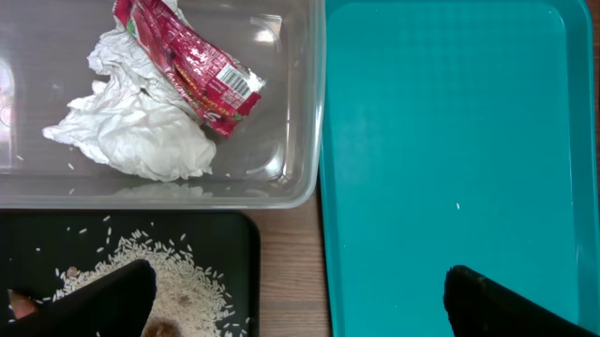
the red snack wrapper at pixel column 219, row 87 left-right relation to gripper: left
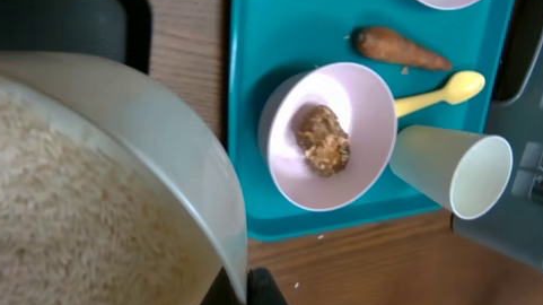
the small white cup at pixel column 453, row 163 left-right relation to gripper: right
